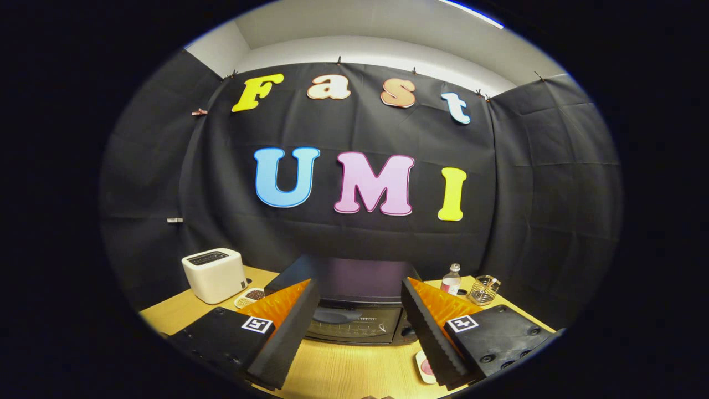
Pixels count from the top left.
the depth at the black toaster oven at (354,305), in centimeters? Approx. 27.0 centimeters.
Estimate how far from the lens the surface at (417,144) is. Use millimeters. Approx. 858 millimeters.
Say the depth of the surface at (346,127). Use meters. Approx. 0.817 meters.
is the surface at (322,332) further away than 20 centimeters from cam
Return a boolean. True
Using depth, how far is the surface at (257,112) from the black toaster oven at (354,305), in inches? Approx. 42.9 inches.
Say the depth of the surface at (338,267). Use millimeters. Approx. 437 millimeters.
